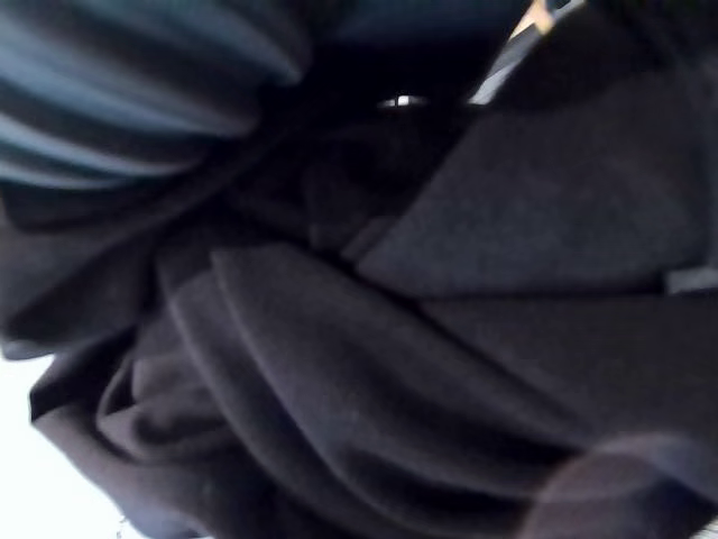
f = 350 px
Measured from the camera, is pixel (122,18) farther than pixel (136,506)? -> No.
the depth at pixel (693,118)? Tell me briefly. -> Close to 4 cm.
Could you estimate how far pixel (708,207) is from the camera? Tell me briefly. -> 4 cm.
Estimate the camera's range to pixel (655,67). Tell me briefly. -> About 4 cm from the camera.
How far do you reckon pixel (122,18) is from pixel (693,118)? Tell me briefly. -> Roughly 6 cm in a straight line.
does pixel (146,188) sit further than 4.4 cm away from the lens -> Yes.
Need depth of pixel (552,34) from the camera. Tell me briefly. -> Around 5 cm.
